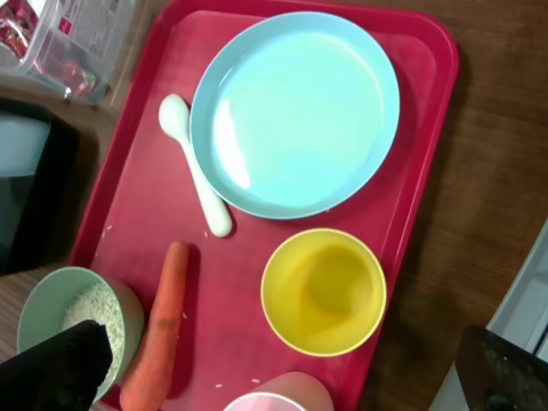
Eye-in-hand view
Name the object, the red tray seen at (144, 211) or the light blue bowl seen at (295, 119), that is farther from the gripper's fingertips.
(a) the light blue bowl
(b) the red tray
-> (b)
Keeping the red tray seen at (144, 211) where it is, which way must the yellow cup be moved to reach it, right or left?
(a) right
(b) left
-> (b)
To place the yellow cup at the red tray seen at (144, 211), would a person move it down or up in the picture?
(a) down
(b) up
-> (b)
